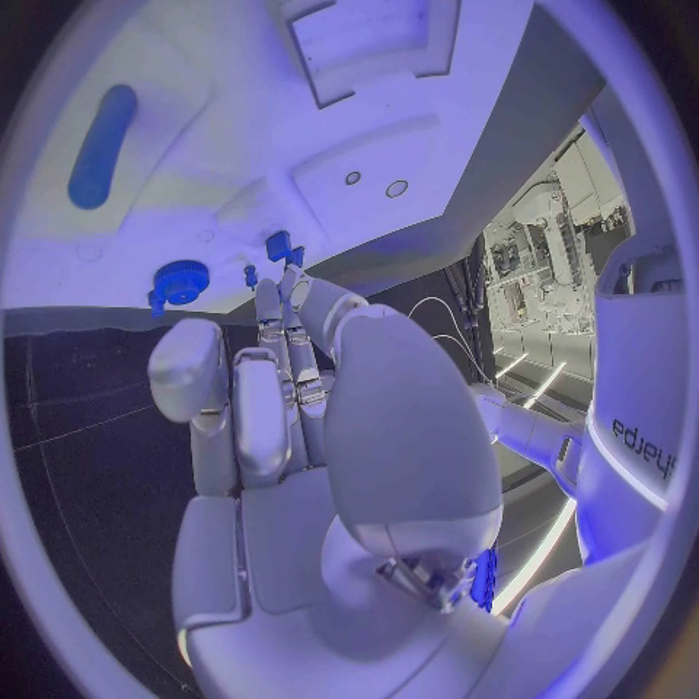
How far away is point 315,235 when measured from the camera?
19.8 cm

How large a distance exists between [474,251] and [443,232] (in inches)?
15.14

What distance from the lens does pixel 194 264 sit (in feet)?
0.510

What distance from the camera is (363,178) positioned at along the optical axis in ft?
0.444

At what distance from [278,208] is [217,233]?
2.30 inches

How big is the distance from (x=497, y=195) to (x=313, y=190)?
275mm

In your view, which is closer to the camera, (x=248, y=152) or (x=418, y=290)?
(x=248, y=152)

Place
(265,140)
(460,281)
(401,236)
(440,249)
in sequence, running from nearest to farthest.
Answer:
(265,140) → (401,236) → (440,249) → (460,281)

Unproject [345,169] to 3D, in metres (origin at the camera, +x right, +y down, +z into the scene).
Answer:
(0.003, -0.107, 0.122)

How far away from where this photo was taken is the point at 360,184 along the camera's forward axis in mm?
141

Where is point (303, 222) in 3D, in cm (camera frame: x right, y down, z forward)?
(-3.7, -9.6, 16.9)

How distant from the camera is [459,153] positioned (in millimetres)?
124

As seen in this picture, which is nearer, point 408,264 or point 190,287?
point 190,287

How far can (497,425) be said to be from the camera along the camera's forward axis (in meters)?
0.380

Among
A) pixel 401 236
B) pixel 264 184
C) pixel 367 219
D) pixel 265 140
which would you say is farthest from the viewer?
pixel 401 236

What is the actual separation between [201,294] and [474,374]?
2.575 feet

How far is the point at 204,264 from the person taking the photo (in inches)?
6.65

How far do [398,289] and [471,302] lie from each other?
0.274 meters

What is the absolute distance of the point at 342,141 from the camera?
0.324 feet

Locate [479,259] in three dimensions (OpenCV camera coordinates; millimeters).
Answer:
(455, -235, 528)

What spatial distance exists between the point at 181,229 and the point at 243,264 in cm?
9.3

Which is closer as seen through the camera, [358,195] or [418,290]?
[358,195]

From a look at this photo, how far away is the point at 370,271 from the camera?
413 millimetres
